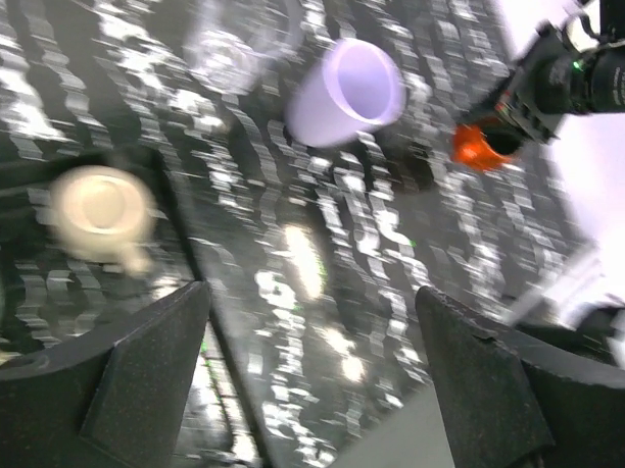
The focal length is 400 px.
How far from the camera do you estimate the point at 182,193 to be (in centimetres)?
36.9

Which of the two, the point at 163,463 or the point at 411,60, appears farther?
the point at 411,60

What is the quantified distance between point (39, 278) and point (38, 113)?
0.438 feet

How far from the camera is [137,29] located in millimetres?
370

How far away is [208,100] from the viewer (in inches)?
15.49

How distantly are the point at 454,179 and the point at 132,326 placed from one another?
522 mm

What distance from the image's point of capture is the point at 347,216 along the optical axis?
0.453 metres

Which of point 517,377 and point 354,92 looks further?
point 354,92

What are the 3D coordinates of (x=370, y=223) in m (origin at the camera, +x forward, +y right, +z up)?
(0.466, 0.068, 0.012)

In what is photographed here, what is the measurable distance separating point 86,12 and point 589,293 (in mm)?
807

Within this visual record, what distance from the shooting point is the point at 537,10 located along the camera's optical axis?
655 millimetres

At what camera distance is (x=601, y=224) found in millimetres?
706

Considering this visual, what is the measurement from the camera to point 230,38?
16.24 inches

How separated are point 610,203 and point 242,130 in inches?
25.65

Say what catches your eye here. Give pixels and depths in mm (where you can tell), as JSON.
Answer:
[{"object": "red cup", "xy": [479, 147], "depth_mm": 445}, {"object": "lavender cup", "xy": [351, 89], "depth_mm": 405}, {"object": "beige mug", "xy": [99, 206], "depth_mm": 263}, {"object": "clear glass", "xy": [229, 44]}]

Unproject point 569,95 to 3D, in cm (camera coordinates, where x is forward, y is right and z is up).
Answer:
(35.8, 23.4, 12.7)

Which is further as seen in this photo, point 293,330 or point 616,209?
point 616,209

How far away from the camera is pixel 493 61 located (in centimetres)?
63.2
